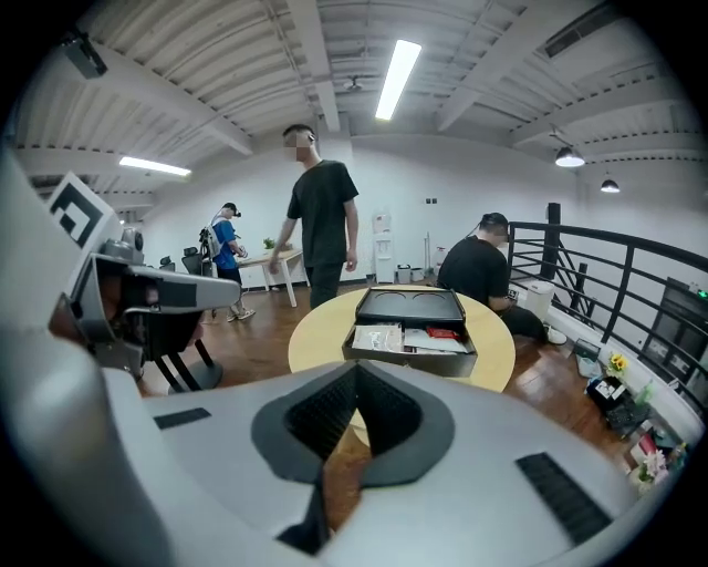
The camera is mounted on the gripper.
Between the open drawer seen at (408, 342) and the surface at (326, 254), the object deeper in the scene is the surface at (326, 254).
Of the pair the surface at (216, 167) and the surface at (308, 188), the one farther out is the surface at (216, 167).
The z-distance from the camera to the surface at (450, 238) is 281 centimeters.
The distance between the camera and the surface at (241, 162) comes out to 240 centimeters.
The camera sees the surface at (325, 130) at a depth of 216 centimeters.
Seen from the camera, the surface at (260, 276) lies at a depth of 307 centimeters.
